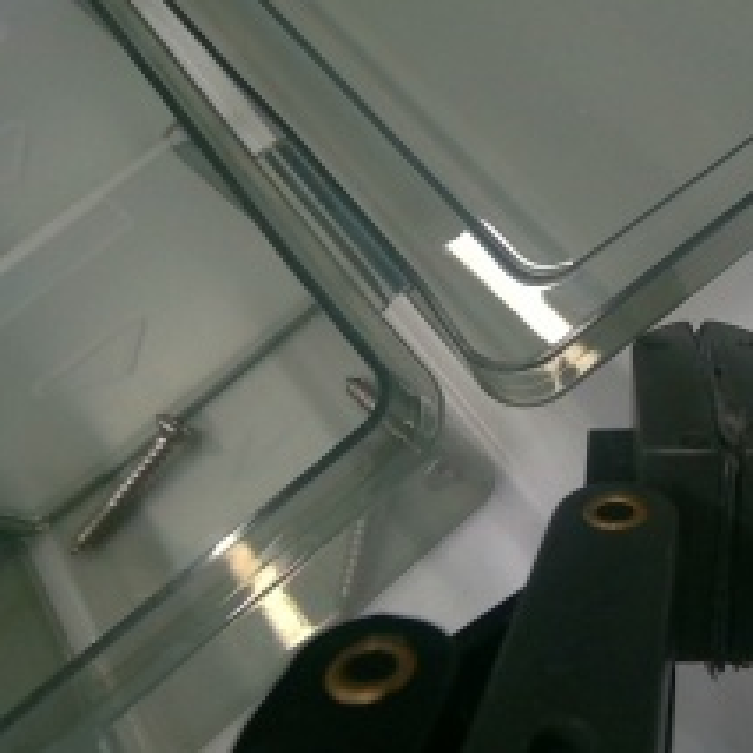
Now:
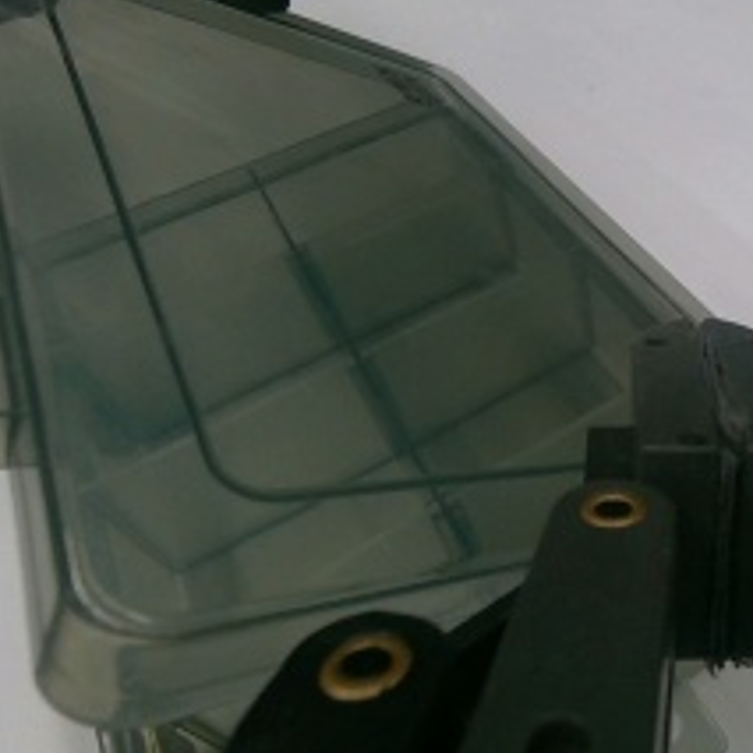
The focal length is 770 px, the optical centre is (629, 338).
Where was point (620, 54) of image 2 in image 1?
out of view
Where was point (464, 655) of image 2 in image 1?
on the gripper
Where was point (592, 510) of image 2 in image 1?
on the gripper
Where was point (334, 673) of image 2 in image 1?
on the gripper
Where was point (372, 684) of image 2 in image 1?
on the gripper
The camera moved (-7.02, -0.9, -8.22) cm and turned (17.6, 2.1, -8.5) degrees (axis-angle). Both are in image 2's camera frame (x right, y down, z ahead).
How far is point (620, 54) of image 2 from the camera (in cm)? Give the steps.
Match in image 1: out of view, so can't triangulate
Depth ≈ 35.4 cm
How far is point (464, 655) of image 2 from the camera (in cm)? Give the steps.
Match in image 1: it moves with the camera, so can't triangulate
Depth ≈ 6.0 cm
